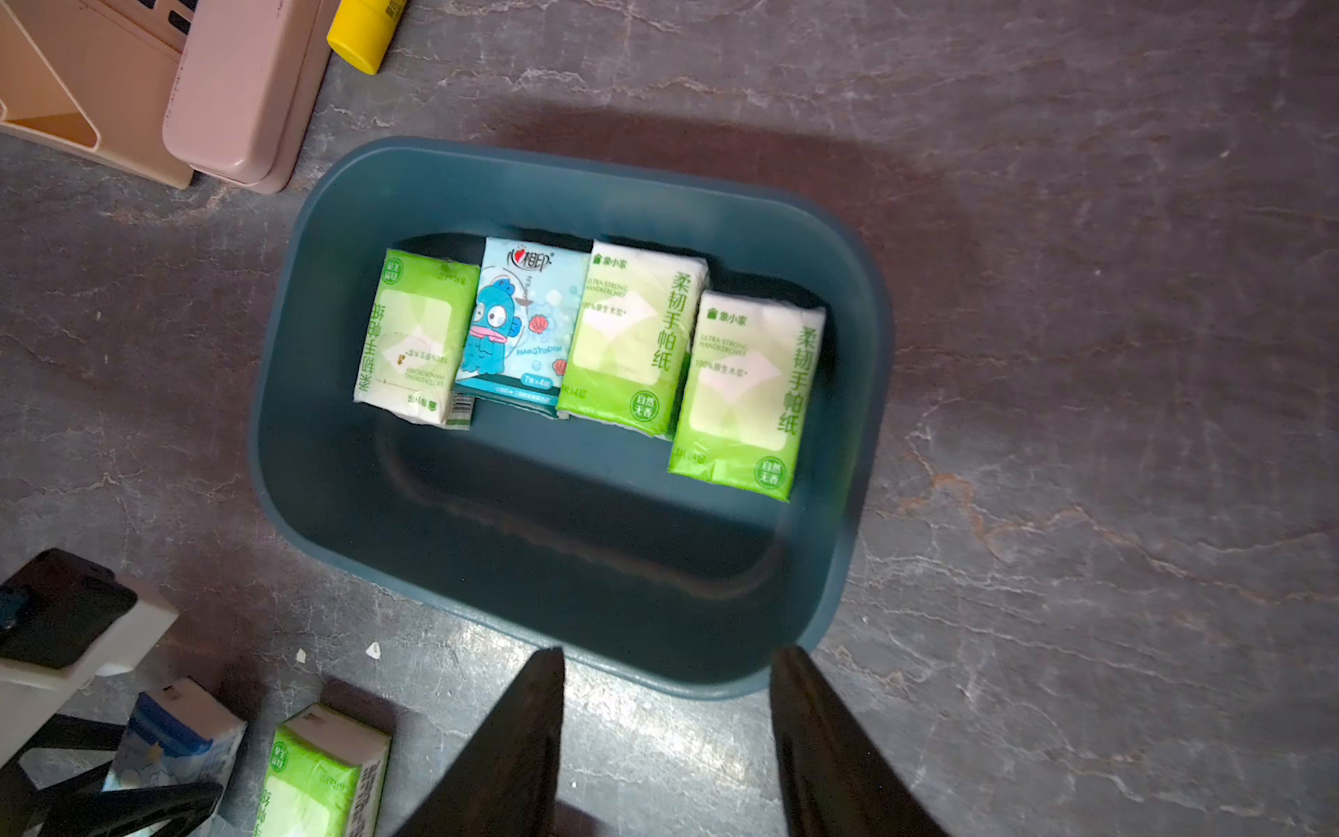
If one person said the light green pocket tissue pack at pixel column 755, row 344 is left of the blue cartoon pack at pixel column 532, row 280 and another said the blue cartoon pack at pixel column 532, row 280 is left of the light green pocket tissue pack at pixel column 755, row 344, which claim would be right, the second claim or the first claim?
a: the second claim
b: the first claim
a: the second claim
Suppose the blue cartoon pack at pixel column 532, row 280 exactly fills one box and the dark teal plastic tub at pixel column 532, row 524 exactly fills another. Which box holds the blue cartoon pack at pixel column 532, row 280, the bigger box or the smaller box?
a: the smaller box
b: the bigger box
a: the smaller box
